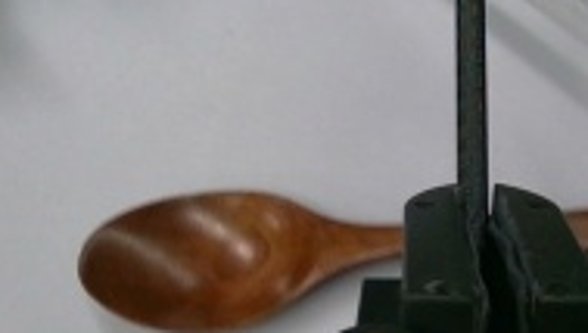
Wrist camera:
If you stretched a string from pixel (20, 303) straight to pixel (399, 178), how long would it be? 0.120 m
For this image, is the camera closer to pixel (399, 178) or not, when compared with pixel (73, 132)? yes
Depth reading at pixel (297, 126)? 0.214 m
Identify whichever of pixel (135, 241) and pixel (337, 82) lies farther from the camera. pixel (337, 82)
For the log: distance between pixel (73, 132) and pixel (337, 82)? 0.095 m
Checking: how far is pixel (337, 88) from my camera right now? 0.217 m
